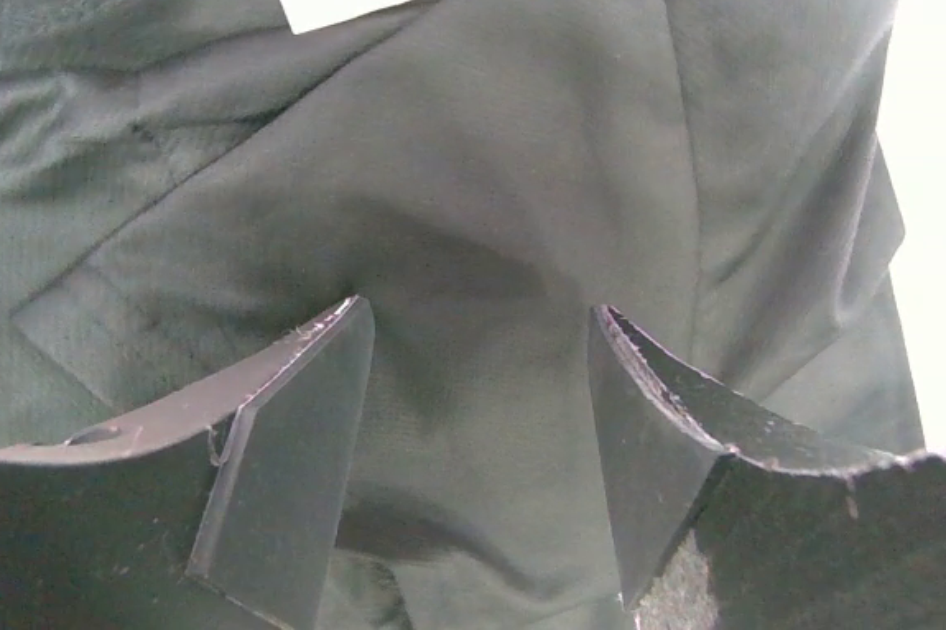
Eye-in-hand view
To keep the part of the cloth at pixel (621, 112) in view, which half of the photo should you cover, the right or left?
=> Left
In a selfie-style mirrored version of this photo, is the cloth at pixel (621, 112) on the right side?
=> No
